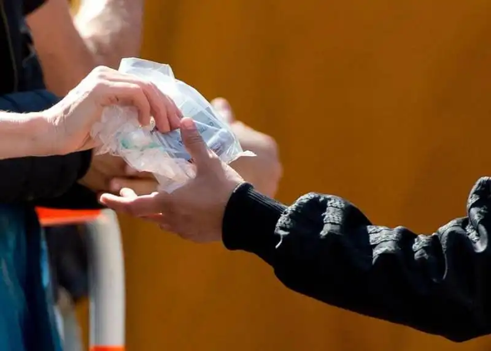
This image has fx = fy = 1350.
From the camera, how far is the plastic packet inside bag at pixel (157, 143)?
1.62 meters
What's the distance to the spot at (107, 27) from the camera position?
1.98 meters
So how far away from us is the spot at (261, 173) in this picture?
1.83 meters
Estimate the distance between the camera and the spot at (159, 134).
1.62 meters
For the log: distance between the spot at (159, 134) and the plastic packet inside bag at pixel (157, 143)?
0.01 meters
